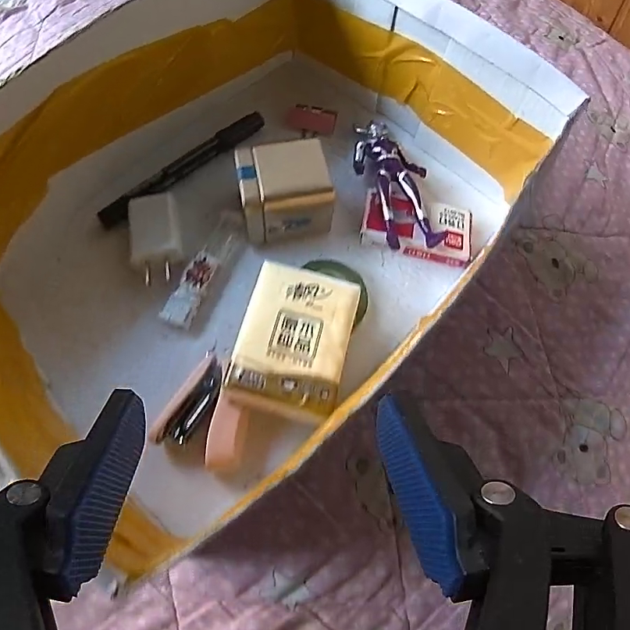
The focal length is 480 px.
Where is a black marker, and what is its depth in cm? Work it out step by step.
Location: (183, 171)
Edges: (101, 223), (261, 116)
Size in the image = sqrt((261 - 101)^2 + (223 - 116)^2) = 192 px
Physical size: about 13.2 cm
Distance = focal length * physical size / size in the image = 480 * 13.2 / 192 = 33.0 cm
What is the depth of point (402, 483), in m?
0.093
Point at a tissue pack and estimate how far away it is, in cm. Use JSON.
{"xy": [300, 331], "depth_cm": 23.0}
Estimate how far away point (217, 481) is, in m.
0.237
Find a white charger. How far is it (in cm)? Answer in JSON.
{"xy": [153, 233], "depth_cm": 27.9}
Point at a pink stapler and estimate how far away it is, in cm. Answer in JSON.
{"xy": [226, 437], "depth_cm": 22.5}
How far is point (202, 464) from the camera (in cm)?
24.1
